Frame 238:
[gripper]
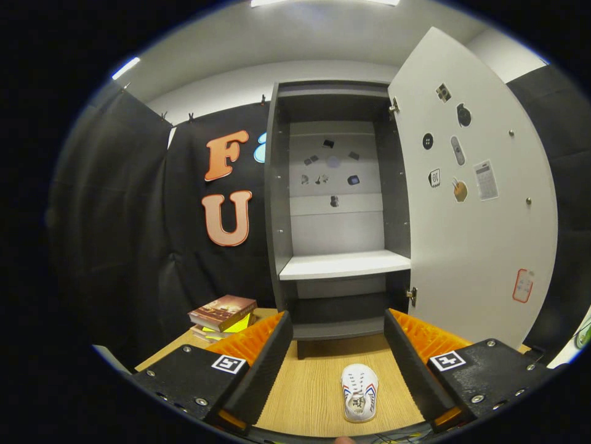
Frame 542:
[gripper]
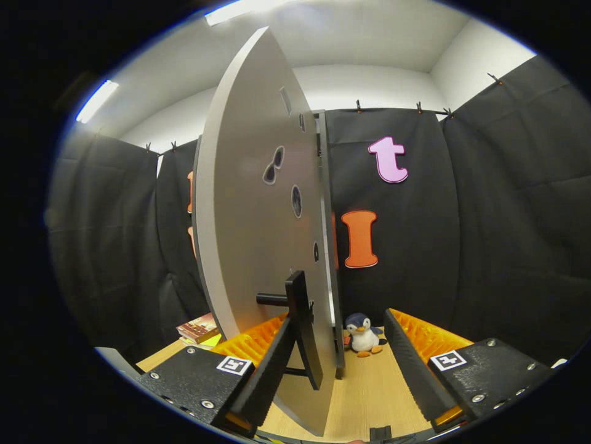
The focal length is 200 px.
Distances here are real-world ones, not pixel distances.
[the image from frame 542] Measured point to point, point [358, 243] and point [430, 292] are 0.461m apart.
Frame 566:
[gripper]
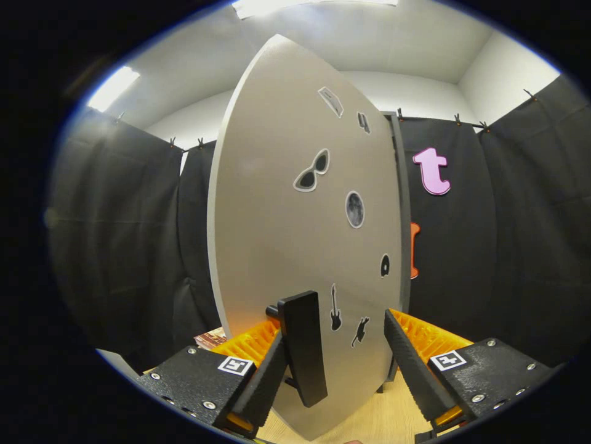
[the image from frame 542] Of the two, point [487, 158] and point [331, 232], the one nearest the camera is point [331, 232].
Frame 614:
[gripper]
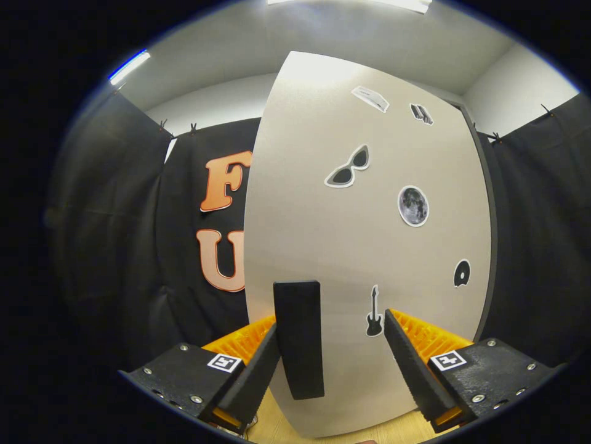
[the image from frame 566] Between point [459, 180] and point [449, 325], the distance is 0.825m.
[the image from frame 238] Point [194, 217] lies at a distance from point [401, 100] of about 1.066m.
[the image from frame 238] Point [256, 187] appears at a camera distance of 0.936m.
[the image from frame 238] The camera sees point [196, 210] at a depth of 0.998m.
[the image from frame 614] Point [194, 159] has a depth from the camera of 0.917m.
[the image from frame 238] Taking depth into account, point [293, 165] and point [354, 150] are 0.242m apart.
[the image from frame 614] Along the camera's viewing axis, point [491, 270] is 0.183m out.
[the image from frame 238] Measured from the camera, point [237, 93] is 1.065m away.
